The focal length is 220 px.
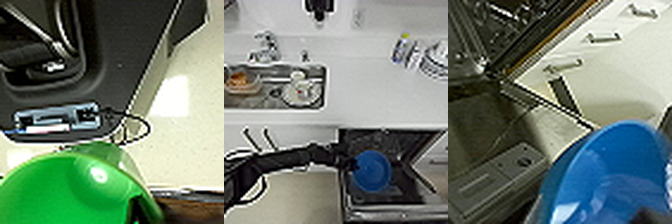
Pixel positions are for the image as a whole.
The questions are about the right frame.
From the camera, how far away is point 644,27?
1005 mm

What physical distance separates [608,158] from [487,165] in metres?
0.287

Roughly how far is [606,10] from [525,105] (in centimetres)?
40.8

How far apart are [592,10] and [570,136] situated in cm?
40.6

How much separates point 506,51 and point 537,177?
0.544m

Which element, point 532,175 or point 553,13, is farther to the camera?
point 553,13

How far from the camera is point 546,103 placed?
0.709 m

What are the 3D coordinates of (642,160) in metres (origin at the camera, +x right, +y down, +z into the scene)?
(0.081, 0.048, 0.207)

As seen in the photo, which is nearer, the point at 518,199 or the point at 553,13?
the point at 518,199

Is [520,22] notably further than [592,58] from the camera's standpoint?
No

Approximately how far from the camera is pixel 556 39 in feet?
2.395

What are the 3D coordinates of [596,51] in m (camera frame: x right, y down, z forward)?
(0.186, -0.305, 1.076)

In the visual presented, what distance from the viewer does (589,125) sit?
62.0 cm

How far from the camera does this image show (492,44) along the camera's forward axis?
84.0 centimetres

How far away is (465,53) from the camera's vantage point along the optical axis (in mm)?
819

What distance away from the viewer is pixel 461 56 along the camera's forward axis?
0.808 metres

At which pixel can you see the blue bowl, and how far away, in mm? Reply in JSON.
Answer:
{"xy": [613, 179], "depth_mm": 212}

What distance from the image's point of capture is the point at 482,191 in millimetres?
370
